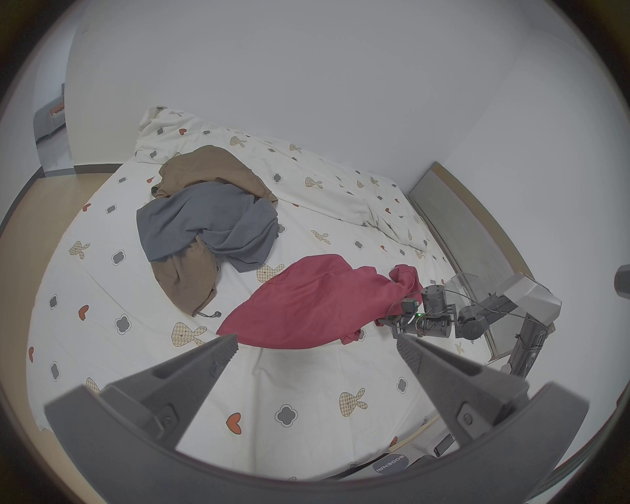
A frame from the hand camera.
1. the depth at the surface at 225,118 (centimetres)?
74.1
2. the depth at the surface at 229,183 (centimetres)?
39.8
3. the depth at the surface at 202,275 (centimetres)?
35.4
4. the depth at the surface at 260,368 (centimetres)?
30.8
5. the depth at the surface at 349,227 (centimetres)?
75.2
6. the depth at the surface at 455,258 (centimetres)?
100.1
